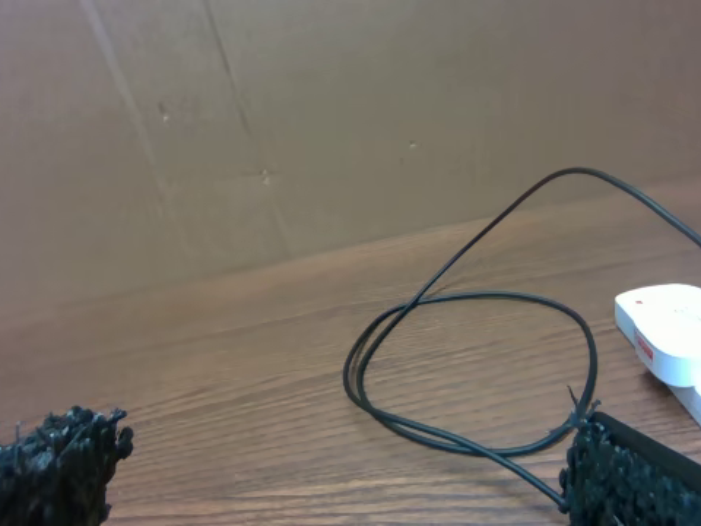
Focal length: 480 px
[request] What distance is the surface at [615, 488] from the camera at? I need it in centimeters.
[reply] 8.2 cm
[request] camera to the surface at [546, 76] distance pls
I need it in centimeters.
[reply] 54.3 cm
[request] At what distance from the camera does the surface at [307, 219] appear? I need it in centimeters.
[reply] 64.0 cm
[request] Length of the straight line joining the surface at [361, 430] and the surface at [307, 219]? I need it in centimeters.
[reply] 35.2 cm
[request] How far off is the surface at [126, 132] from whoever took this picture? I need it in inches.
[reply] 23.8 in
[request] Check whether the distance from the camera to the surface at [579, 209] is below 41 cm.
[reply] No
